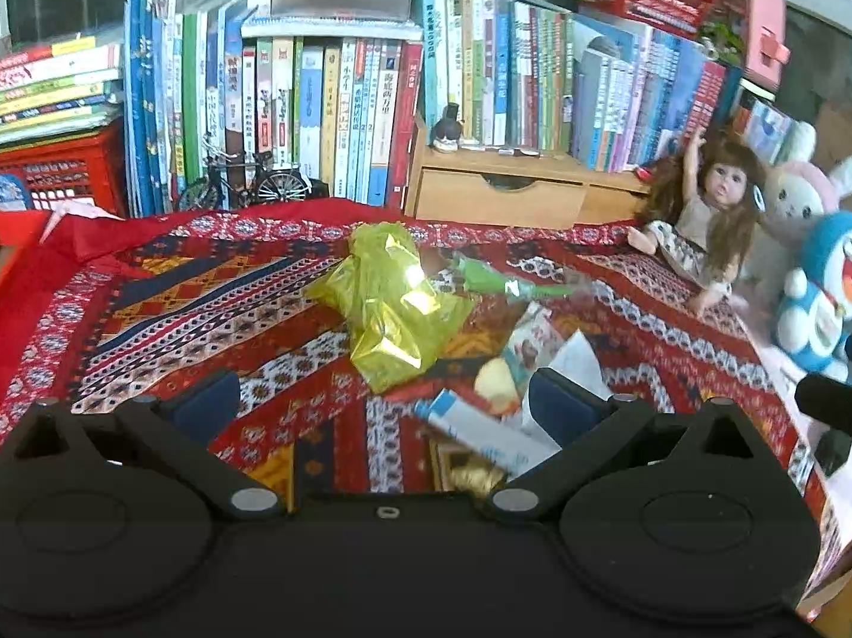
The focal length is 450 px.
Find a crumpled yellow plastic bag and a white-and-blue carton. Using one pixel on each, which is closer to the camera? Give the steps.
Crumpled yellow plastic bag: pixel (391, 304), depth: about 39.5 cm
White-and-blue carton: pixel (486, 433), depth: about 34.7 cm
Depths: 34.7 < 39.5
Answer: white-and-blue carton
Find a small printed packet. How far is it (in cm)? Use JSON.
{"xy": [530, 340], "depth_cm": 38.8}
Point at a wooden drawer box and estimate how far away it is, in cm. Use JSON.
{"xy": [509, 186], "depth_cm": 56.8}
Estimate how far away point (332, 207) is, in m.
0.566
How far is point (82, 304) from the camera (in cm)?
37.6
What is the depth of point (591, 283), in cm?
51.8
